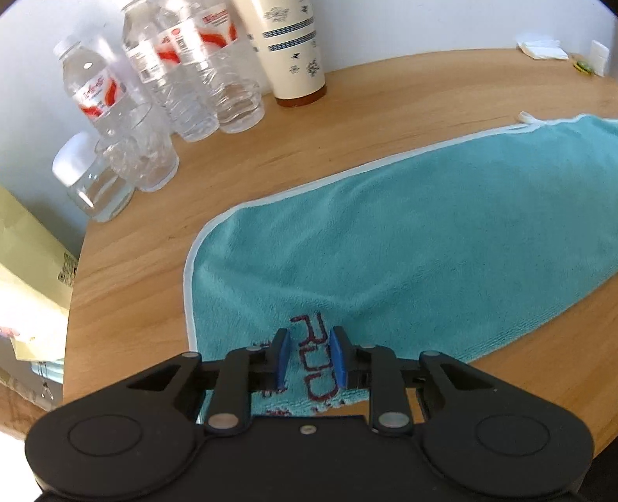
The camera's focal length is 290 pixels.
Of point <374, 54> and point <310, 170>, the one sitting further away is point <374, 54>.
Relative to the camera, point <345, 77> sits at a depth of 333 millimetres.
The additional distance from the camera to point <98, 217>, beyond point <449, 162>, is 86 millimetres.
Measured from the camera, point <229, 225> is 231 millimetres away.
